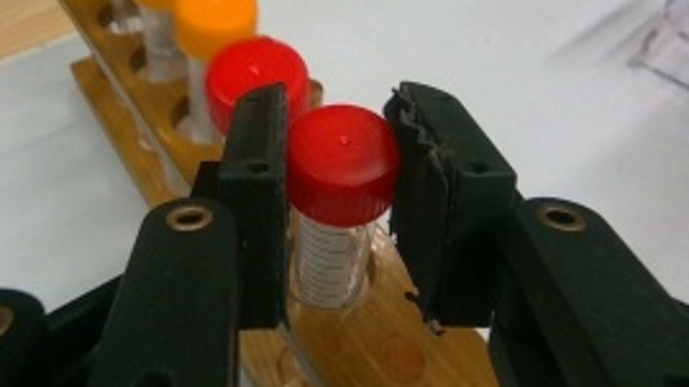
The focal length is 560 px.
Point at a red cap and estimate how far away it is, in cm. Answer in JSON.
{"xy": [344, 147], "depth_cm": 9.2}
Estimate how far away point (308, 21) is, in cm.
34.0
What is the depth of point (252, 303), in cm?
7.8
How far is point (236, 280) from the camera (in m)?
0.061
